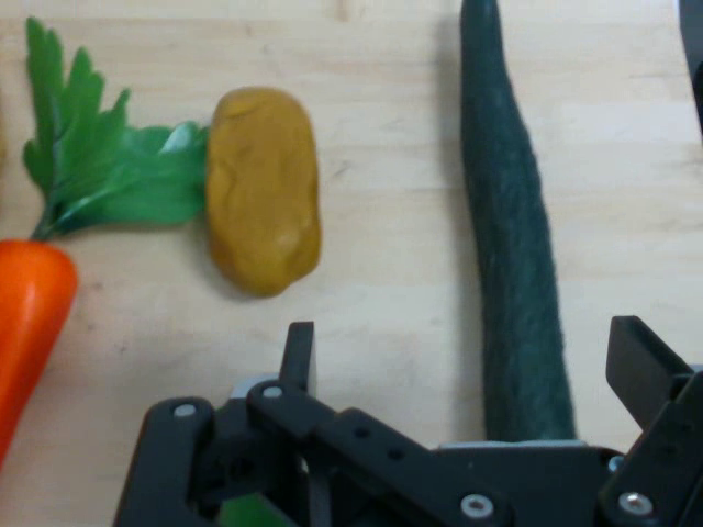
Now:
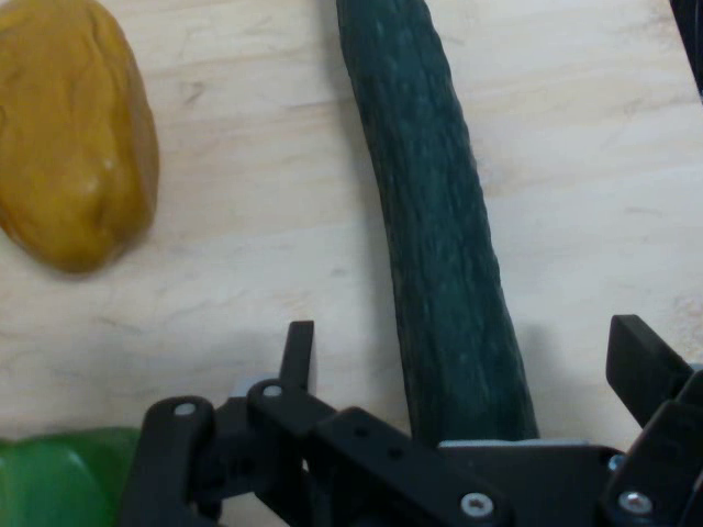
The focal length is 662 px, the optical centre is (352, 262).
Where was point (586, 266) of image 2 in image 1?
hidden
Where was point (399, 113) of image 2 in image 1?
[506, 213]
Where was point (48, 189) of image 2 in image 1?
[264, 237]
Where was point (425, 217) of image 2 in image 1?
[519, 293]
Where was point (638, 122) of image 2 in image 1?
[673, 240]
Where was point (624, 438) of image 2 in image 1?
hidden
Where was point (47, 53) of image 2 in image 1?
[269, 138]
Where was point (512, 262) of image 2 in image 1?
[568, 333]
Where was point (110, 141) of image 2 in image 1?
[308, 208]
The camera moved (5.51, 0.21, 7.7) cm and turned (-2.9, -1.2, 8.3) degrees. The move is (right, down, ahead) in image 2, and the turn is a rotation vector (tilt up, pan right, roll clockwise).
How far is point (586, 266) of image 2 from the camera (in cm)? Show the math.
Match in image 1: hidden, so can't triangulate
Estimated depth ≈ 24.6 cm
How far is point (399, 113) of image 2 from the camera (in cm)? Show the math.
Match in image 1: (506, 213)
Lens distortion: small
With the camera's turn undone = (506, 213) rotated by (2.9, 1.2, -8.3) degrees = (510, 156)
Shift in x = 510 − 399 = 111 px
Pixels from centre = 510 − 352 = 158 px
Depth = (focal length × move right − pixels from centre × move ahead) / shift = (662 × 5.51 − 158 × 7.7) / 111 = (3647.62 − 1216.6) / 111 = 2431.02 / 111 = 21.9 cm
